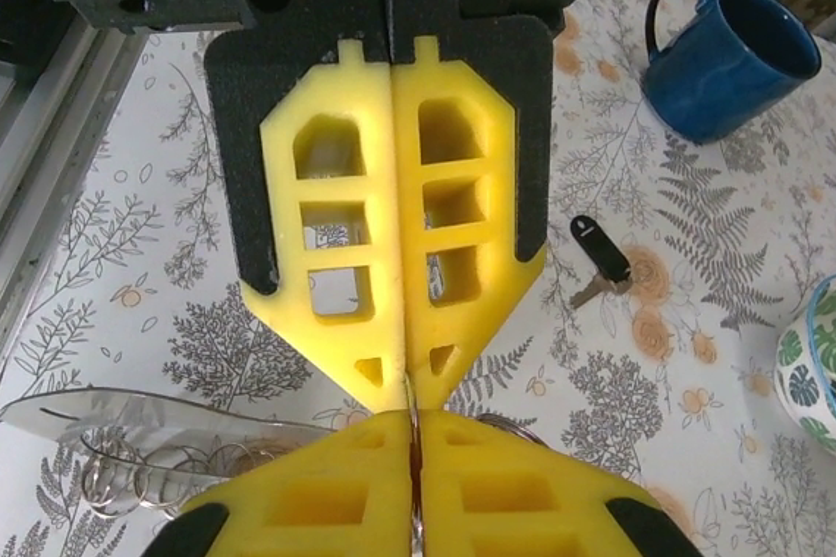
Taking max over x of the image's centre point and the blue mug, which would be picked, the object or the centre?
The object
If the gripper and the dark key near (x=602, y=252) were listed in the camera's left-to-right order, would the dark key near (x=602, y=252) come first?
No
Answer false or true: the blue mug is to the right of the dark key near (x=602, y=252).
True
